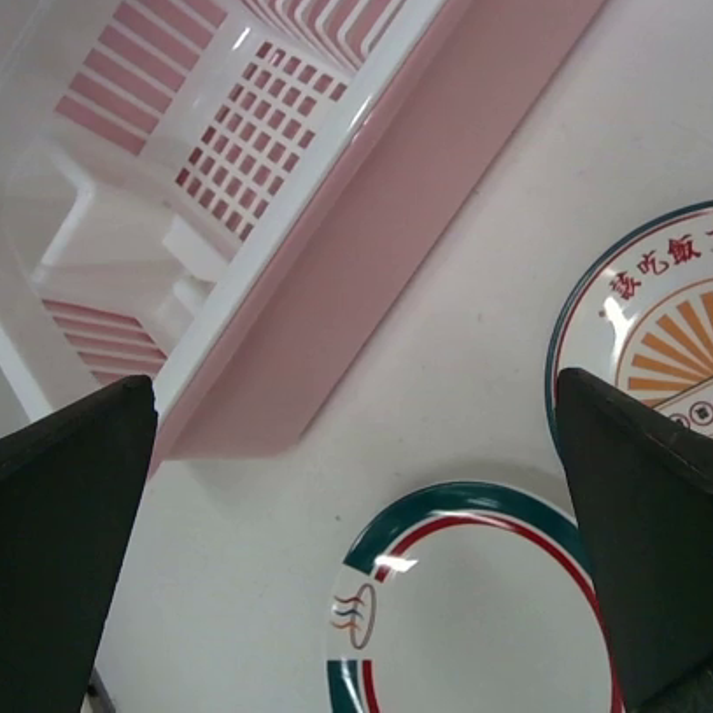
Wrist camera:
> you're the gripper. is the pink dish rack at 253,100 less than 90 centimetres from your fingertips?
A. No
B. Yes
B
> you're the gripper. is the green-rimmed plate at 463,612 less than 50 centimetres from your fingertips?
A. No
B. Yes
B
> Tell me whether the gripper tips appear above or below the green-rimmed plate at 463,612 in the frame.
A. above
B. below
A
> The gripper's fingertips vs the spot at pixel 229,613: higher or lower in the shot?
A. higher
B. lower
A
